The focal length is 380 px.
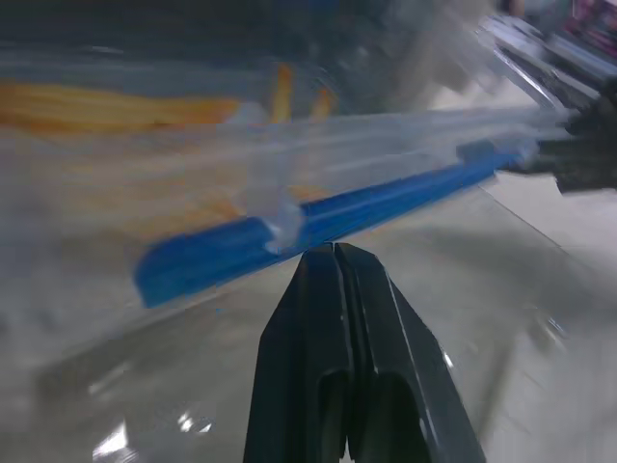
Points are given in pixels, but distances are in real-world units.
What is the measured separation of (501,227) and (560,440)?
133mm

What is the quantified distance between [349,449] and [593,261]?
0.874 ft

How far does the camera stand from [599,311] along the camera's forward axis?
21.8 cm

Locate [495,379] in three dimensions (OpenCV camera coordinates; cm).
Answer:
(8.1, 6.4, 16.4)

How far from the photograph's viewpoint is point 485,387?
0.160 metres

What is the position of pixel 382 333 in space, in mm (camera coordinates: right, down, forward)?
(12, 16, 62)

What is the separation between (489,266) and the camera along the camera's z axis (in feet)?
0.705

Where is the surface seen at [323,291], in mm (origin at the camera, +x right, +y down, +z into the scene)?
(3, 11, 72)

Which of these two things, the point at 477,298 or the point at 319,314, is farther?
the point at 477,298

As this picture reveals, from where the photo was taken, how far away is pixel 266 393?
6.1 cm

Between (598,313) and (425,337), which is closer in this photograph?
(425,337)

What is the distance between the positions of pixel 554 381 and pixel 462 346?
0.154 feet

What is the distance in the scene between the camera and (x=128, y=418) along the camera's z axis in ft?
0.374

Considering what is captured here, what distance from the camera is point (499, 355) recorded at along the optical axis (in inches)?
6.84

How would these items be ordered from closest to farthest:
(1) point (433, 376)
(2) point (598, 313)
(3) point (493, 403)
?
(1) point (433, 376) < (3) point (493, 403) < (2) point (598, 313)

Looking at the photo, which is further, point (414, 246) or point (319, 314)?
point (414, 246)

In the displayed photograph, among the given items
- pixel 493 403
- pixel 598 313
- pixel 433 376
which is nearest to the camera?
pixel 433 376

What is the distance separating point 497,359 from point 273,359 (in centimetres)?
14.7

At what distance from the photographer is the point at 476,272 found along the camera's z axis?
0.683 feet

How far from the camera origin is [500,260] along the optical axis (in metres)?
0.222

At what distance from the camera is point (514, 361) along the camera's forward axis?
0.572ft

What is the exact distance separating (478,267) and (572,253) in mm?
92
